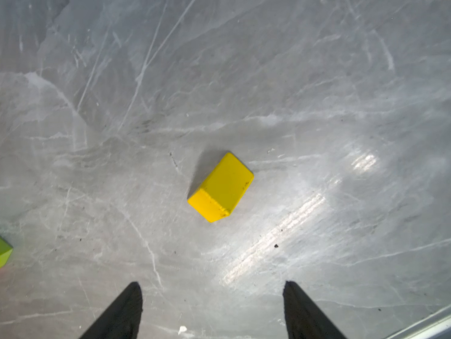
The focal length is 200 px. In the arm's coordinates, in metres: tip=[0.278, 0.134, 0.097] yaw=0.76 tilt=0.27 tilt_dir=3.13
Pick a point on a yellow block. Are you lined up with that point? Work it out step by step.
Yellow block: at (215, 198)
Going straight down, the gripper lands at: (229, 210)
Offset right in the image ≈ -0.006 m
Offset up in the image ≈ 0.020 m
Image right, in the arm's axes = (cos(yaw), sin(yaw)) = (cos(0.76), sin(0.76)) = (0.725, 0.689)
Image up, in the arm's axes = (-sin(yaw), cos(yaw)) = (-0.689, 0.725)
Move = offset right × image right + offset up × image up = -0.006 × (0.725, 0.689) + 0.020 × (-0.689, 0.725) = (-0.018, 0.010) m
New position = tip + move = (0.278, 0.134) + (-0.018, 0.010) = (0.260, 0.144) m
Length of the move = √((-0.018)² + 0.010²) = 0.021 m
Lined up (within 0.02 m)? 0.021 ≥ 0.02, so no
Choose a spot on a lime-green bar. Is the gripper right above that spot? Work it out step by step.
Lime-green bar: at (0, 250)
Going straight down, the gripper lands at: (229, 210)
Offset right in the image ≈ -0.240 m
Offset up in the image ≈ -0.056 m
Image right, in the arm's axes = (cos(yaw), sin(yaw)) = (cos(0.76), sin(0.76)) = (0.725, 0.689)
Image up, in the arm's axes = (-sin(yaw), cos(yaw)) = (-0.689, 0.725)
Move = offset right × image right + offset up × image up = -0.240 × (0.725, 0.689) + (-0.056) × (-0.689, 0.725) = (-0.135, -0.206) m
New position = tip + move = (0.278, 0.134) + (-0.135, -0.206) = (0.143, -0.072) m
Length of the move = √((-0.135)² + (-0.206)²) = 0.246 m
Lined up (within 0.02 m)? 0.246 ≥ 0.02, so no
